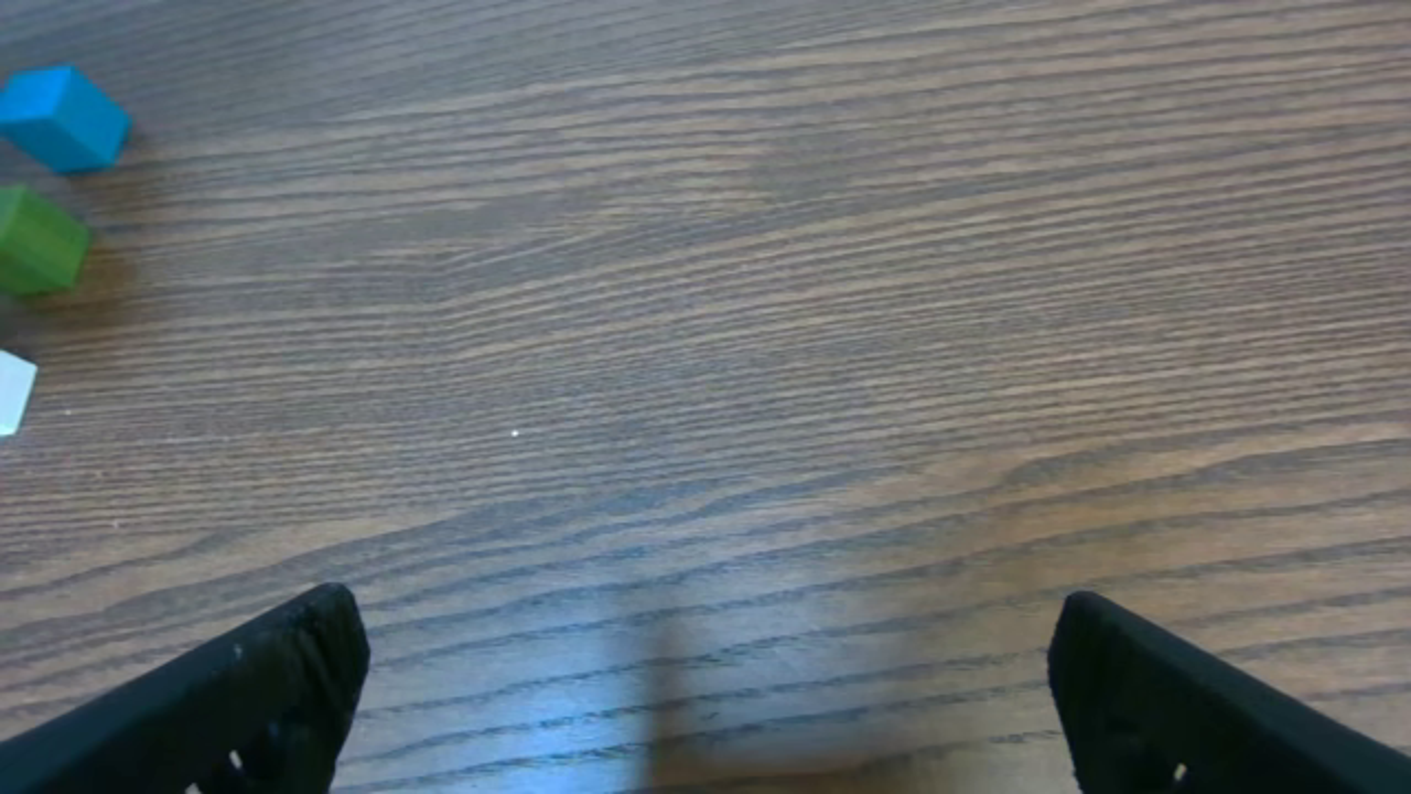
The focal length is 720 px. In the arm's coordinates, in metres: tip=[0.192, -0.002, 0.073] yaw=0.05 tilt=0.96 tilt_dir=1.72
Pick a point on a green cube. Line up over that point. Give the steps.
Green cube: at (34, 239)
Going straight down, the gripper lands at: (752, 686)
Error right in the picture ≈ -0.248 m
Error up in the picture ≈ 0.141 m
Picture right, in the arm's axes = (cos(yaw), sin(yaw)) = (cos(0.05), sin(0.05)) = (0.999, 0.050)
Picture up, in the arm's axes = (-sin(yaw), cos(yaw)) = (-0.050, 0.999)
Move = error right × picture right + error up × picture up = -0.248 × (0.999, 0.050) + 0.141 × (-0.050, 0.999) = (-0.255, 0.128) m
Target = tip + move = (0.192, -0.002) + (-0.255, 0.128) = (-0.063, 0.126) m
Distance to move = √((-0.255)² + 0.128²) = 0.285 m
Already lined up (within 0.02 m)? 0.285 ≥ 0.02, so no
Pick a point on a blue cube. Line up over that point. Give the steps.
Blue cube: at (65, 115)
Going straight down, the gripper lands at: (752, 686)
Error right in the picture ≈ -0.260 m
Error up in the picture ≈ 0.198 m
Picture right, in the arm's axes = (cos(yaw), sin(yaw)) = (cos(0.05), sin(0.05)) = (0.999, 0.050)
Picture up, in the arm's axes = (-sin(yaw), cos(yaw)) = (-0.050, 0.999)
Move = error right × picture right + error up × picture up = -0.260 × (0.999, 0.050) + 0.198 × (-0.050, 0.999) = (-0.270, 0.185) m
Target = tip + move = (0.192, -0.002) + (-0.270, 0.185) = (-0.078, 0.183) m
Distance to move = √((-0.270)² + 0.185²) = 0.327 m
Already lined up (within 0.02 m)? 0.327 ≥ 0.02, so no
